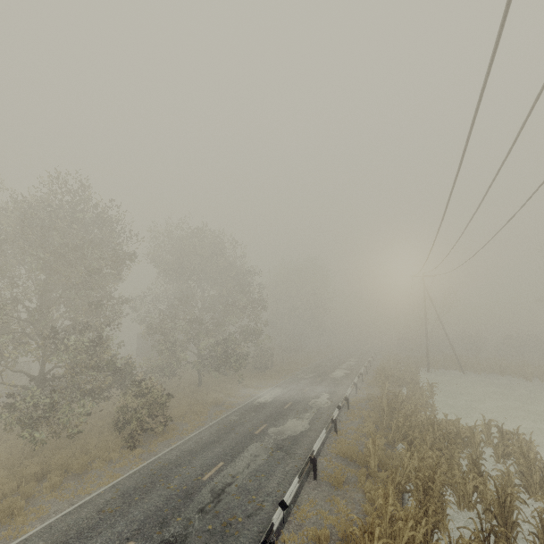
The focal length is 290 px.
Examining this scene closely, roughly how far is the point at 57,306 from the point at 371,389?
26.9m

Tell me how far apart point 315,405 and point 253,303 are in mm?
12725

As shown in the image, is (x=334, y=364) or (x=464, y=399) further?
(x=334, y=364)

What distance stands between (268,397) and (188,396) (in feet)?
23.6

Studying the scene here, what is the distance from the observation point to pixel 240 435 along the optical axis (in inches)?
639

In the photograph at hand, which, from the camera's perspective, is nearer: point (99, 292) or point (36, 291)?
point (36, 291)

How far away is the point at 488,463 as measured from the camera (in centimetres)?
1409

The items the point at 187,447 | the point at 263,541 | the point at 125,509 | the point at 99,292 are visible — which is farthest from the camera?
the point at 99,292

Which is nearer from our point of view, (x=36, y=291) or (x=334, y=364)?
(x=36, y=291)

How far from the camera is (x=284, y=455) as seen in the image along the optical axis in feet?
45.4

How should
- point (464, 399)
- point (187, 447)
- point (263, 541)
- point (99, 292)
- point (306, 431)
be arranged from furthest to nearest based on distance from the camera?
point (464, 399) > point (99, 292) > point (306, 431) > point (187, 447) > point (263, 541)

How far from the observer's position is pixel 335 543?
8628 mm

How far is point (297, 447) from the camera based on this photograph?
14.6 m

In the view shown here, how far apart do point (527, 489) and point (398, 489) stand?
5158 millimetres

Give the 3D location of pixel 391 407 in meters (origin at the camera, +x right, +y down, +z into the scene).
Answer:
(8.16, 9.32, 19.56)

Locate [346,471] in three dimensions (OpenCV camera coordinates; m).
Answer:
(3.27, 8.85, 12.69)

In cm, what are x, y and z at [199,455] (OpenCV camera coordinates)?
(-354, 897, 1400)

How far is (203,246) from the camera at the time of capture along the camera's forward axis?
2682cm

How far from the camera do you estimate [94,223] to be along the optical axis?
18.3 metres

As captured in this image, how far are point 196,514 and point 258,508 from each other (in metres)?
2.11

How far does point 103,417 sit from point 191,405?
6207 millimetres
